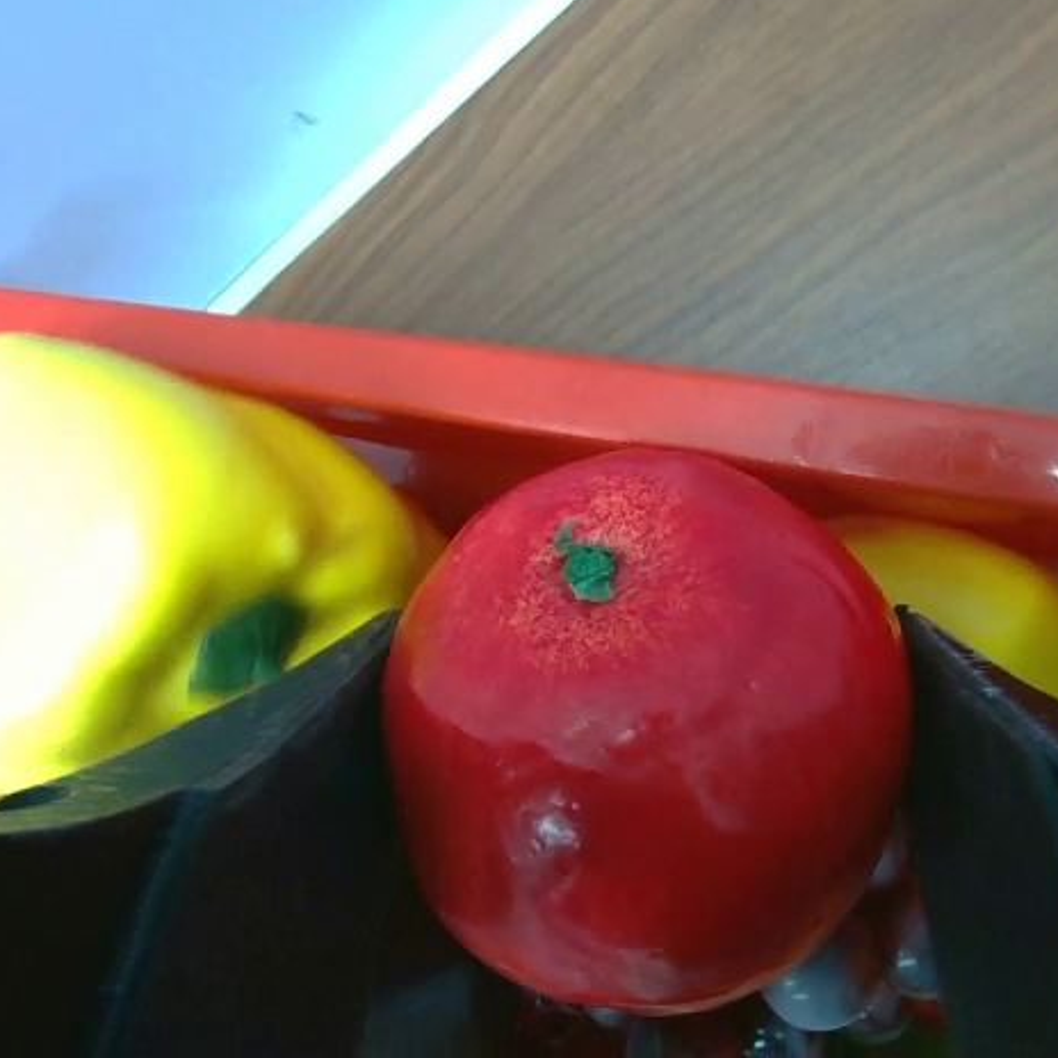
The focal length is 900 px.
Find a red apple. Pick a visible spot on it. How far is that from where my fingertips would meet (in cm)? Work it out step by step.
Where the fingertips would meet: pixel (655, 633), depth ~ 14.9 cm
Red apple: pixel (648, 676), depth ~ 9.8 cm
Forward = object depth - fingertip depth = 9.8 - 14.9 = -5.1 cm
Right of the fingertips ~ 0.0 cm
Down from the fingertips ~ -0.1 cm
Distance = sqrt(forward**2 + right**2 + down**2) = sqrt((-5.1)**2 + 0.0**2 + (-0.1)**2) = 5.1 cm
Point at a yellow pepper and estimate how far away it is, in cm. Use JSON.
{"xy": [147, 543], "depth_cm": 11.6}
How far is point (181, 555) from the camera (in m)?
0.118
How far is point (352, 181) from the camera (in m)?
0.249
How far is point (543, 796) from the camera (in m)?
0.095
